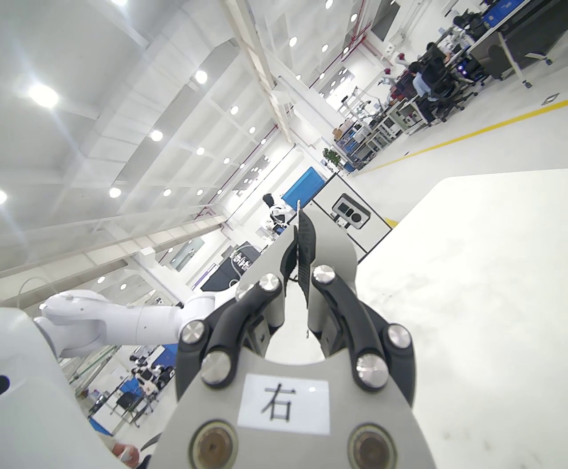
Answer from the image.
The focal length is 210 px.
What depth does the camera see the point at [471, 357] at (mm)?
228 mm
How far is the point at [494, 363] from me, looking through this camera (mm)?
204 mm
Next: the point at [246, 177] or the point at [475, 382], which is closer to the camera?
the point at [475, 382]
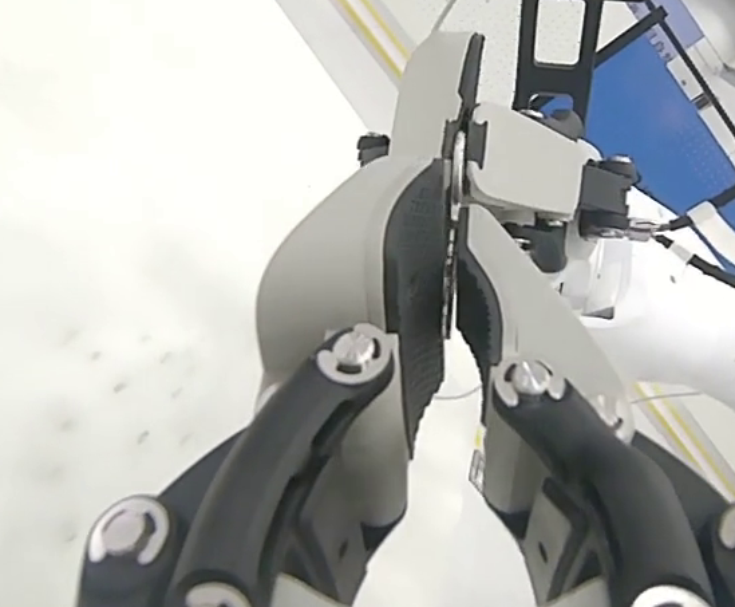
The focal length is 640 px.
What depth does the camera see the point at [24, 67] at (mm)?
345 mm
How far is the point at [285, 42] from me, looking through this camera (mm)?
613 mm
Next: the point at [138, 336] or the point at [521, 185], which is closer to the camera?
the point at [521, 185]
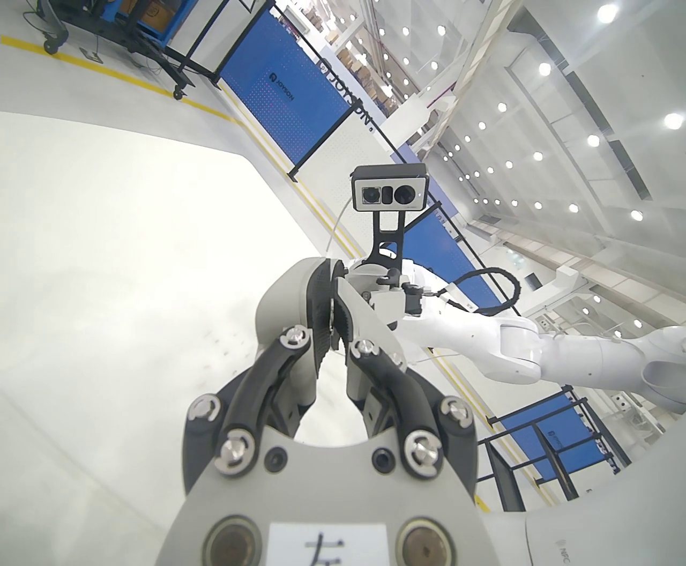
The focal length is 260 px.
What depth does the camera see the point at [453, 191] at (mm)?
6069 mm
How far is the point at [135, 350] from me, looking through this camera (mm)?
228 mm
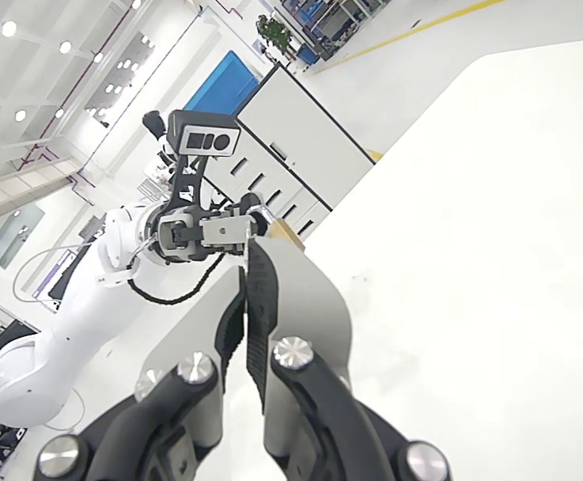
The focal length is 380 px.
What depth does the camera see the point at [79, 288] at (mm)?
451 mm
How far is the point at [176, 240] from me, looking through this camera (mm)?
403 mm
